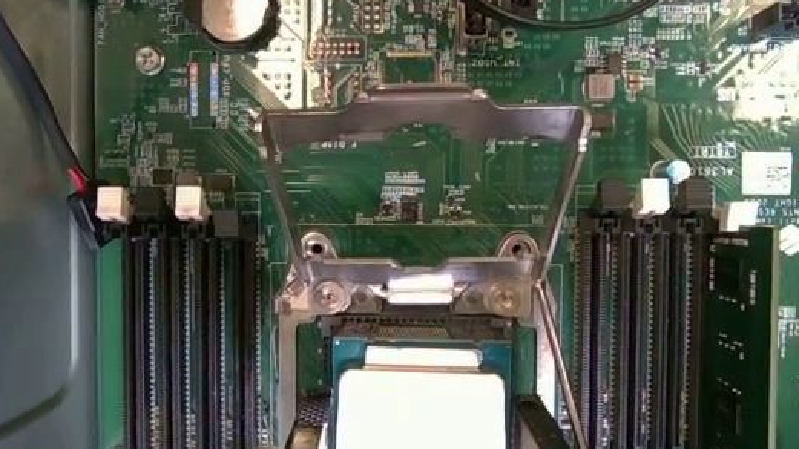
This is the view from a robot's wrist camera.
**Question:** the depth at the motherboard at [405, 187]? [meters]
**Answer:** 0.167

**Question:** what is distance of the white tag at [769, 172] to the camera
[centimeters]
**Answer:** 16.2

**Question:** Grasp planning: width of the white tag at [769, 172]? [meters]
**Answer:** 0.014

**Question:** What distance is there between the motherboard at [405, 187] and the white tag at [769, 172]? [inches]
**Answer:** 3.9

